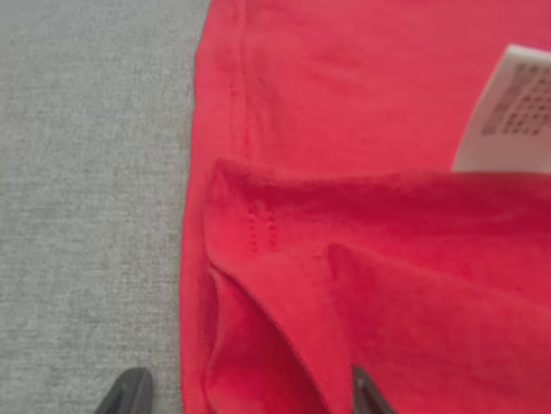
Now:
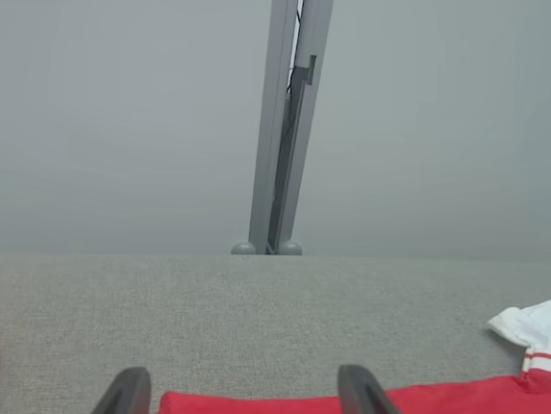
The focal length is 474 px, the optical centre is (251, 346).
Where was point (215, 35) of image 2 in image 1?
out of view
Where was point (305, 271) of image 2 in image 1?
out of view
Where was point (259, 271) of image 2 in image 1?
out of view
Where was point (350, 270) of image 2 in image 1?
out of view
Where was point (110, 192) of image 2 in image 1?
out of view
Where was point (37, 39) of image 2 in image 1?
out of view
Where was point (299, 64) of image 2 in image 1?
out of view
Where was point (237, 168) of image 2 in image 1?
out of view
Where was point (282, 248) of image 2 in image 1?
hidden
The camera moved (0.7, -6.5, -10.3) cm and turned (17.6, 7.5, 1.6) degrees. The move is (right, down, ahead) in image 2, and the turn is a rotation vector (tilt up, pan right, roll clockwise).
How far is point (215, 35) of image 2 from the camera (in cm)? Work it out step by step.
Match in image 1: out of view, so can't triangulate
Depth by eye ≈ 55.5 cm
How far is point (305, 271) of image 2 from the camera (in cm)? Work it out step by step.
Match in image 1: out of view, so can't triangulate
Depth by eye ≈ 43.5 cm
